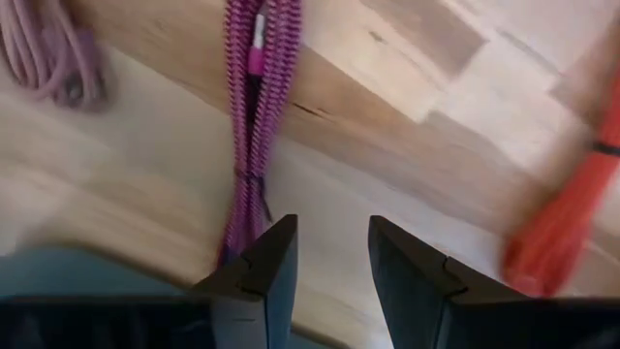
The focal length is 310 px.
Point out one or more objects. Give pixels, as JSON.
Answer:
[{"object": "magenta cable", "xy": [254, 115]}, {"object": "red cable", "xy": [568, 223]}]

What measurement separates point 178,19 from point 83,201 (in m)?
0.113

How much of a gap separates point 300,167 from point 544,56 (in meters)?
0.127

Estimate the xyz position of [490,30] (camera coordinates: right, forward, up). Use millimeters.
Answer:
(80, 140, 66)

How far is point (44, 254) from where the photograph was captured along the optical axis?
18.3cm

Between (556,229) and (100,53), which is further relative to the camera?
(556,229)

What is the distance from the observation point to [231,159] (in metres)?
0.164

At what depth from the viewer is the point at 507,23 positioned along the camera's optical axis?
0.139 meters

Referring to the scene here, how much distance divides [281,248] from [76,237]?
6.67 inches

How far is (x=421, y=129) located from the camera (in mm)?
159

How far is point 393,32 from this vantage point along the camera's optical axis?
139 mm

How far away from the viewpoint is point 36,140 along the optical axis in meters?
0.157

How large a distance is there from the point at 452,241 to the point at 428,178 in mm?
47

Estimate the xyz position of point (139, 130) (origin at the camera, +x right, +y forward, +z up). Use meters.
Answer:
(-0.087, 0.156, 0.023)

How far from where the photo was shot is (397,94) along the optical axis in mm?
151

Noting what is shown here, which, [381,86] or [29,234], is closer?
[381,86]

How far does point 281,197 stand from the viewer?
173 mm
